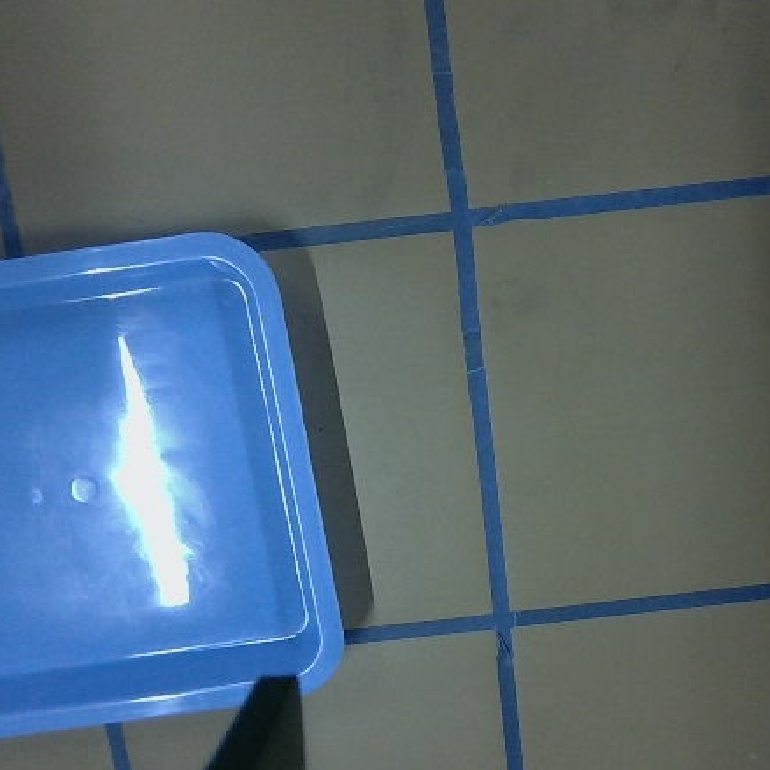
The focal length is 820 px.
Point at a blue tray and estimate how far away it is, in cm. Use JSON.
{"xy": [123, 553], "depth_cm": 48.0}
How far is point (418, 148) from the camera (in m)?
0.440
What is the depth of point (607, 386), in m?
0.468
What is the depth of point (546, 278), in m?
0.455
